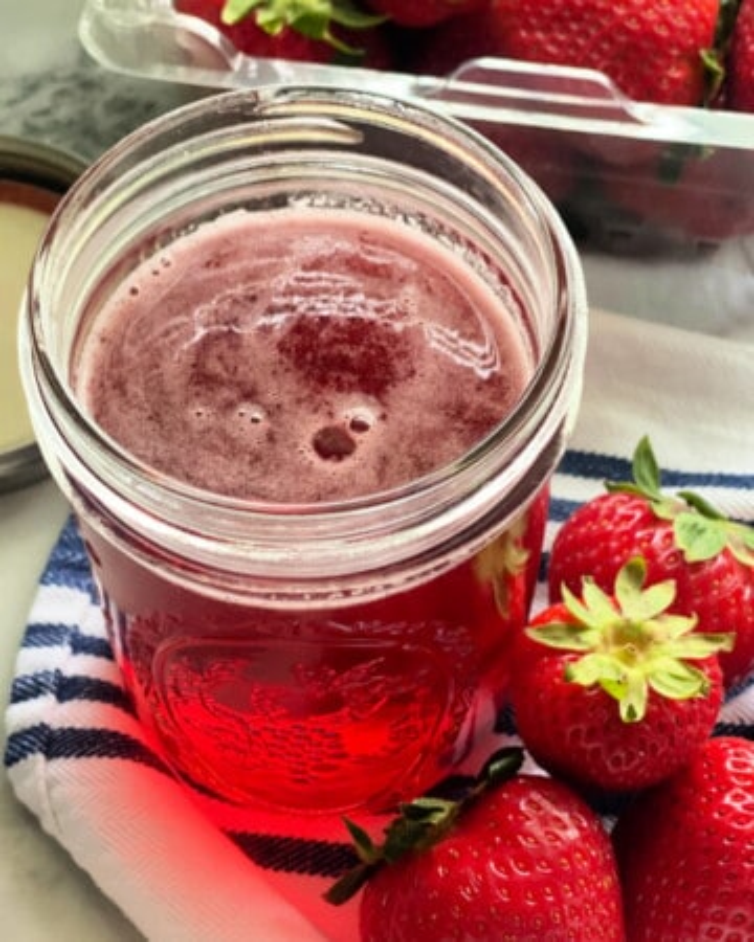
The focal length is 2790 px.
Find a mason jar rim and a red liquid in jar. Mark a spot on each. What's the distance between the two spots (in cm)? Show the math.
Mason jar rim: pixel (350, 513), depth ≈ 41.5 cm
Red liquid in jar: pixel (311, 430), depth ≈ 44.9 cm
Difference in the image plane ≈ 1.5 cm
Depth difference = 44.9 − 41.5 = 3.4 cm
Total distance = √(difference in the image plane² + depth difference²) = √(1.5² + 3.4²) = 3.7 cm
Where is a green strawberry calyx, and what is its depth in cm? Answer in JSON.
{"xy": [631, 641], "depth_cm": 44.7}
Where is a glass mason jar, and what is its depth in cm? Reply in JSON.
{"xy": [311, 578], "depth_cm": 42.8}
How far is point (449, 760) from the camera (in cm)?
48.3
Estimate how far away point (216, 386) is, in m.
0.46
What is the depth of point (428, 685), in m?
0.46
